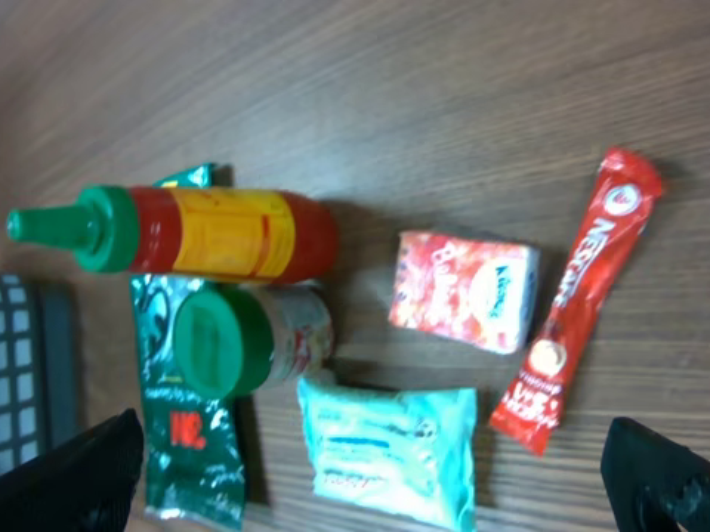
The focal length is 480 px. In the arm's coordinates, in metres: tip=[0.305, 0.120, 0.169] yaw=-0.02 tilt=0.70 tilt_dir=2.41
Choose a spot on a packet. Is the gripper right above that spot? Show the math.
Packet: pixel (629, 189)
Spot straight below the gripper: (555, 339)
Offset right in the image ≈ 0.032 m
Offset up in the image ≈ 0.071 m
Image right, in the arm's axes = (cos(yaw), sin(yaw)) = (cos(-0.02), sin(-0.02)) = (1.000, -0.020)
Image up, in the arm's axes = (-sin(yaw), cos(yaw)) = (0.020, 1.000)
Move = offset right × image right + offset up × image up = 0.032 × (1.000, -0.020) + 0.071 × (0.020, 1.000) = (0.033, 0.070) m
New position = tip + move = (0.305, 0.120) + (0.033, 0.070) = (0.338, 0.190) m
Distance to move = √(0.033² + 0.070²) = 0.077 m
Lined up (within 0.02 m)? 0.077 ≥ 0.02, so no
